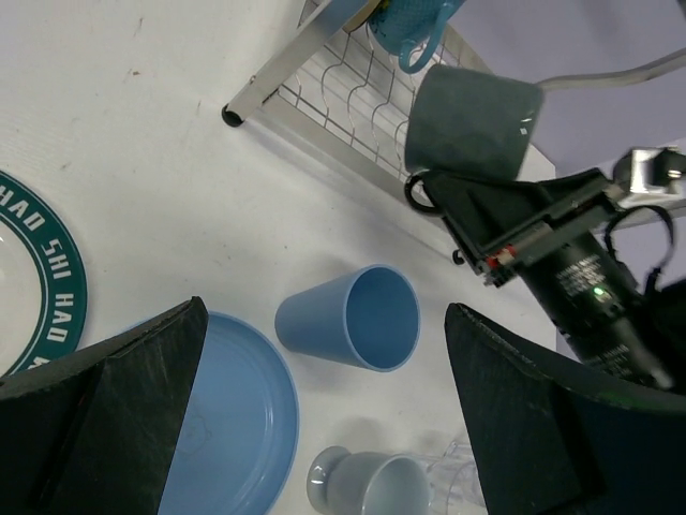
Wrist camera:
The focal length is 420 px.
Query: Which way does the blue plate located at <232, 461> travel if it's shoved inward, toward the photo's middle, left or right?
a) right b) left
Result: a)
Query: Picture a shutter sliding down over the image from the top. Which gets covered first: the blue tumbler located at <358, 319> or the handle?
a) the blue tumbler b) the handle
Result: b)
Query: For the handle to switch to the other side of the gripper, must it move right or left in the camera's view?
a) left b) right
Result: a)
